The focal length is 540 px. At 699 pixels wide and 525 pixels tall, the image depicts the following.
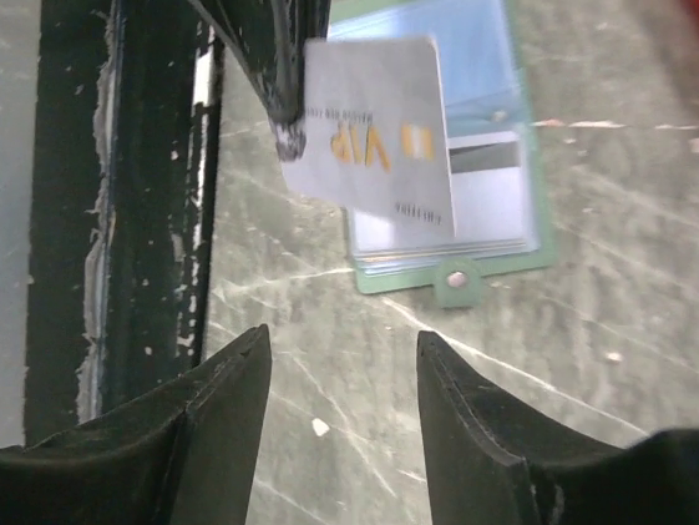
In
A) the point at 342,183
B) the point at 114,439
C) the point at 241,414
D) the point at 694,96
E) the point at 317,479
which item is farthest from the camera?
the point at 317,479

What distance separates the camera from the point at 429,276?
11.08 inches

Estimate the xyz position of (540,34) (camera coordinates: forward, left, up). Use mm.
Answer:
(276, -98, 117)

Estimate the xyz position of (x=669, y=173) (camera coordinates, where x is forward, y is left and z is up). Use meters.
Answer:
(0.262, -0.157, 0.043)

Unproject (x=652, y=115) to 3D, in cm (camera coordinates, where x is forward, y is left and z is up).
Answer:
(26.4, -15.0, 7.3)

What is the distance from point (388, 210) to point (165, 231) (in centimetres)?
20.0

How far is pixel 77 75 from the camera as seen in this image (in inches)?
13.18

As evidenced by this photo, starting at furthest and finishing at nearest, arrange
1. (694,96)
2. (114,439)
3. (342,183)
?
(694,96)
(342,183)
(114,439)

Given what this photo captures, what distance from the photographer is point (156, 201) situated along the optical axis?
327mm

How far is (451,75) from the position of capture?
0.915 feet

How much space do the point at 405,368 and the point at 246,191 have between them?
0.444ft

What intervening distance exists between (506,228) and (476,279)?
0.100ft

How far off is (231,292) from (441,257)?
0.124 m

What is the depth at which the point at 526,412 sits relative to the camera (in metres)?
0.086

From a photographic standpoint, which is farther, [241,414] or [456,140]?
[456,140]

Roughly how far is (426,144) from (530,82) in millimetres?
166

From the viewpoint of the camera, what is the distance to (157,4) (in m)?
0.327

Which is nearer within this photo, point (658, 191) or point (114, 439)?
point (114, 439)

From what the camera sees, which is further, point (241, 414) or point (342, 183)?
point (342, 183)

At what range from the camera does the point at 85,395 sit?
333 mm

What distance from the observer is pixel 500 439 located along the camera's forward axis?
72mm

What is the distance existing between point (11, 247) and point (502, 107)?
12.21 inches

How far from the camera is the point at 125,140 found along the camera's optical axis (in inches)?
13.07
